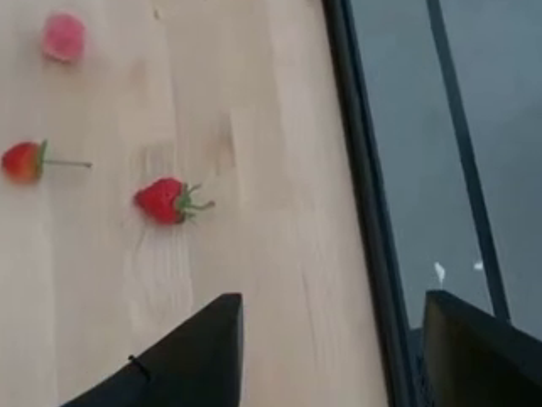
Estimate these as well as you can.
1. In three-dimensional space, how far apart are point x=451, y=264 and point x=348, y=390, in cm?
138.7
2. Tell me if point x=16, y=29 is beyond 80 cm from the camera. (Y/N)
N
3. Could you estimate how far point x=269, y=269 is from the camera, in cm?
43.3
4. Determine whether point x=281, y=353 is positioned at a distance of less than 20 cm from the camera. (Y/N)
N
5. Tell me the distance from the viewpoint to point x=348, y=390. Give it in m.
0.434
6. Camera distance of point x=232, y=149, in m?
0.447
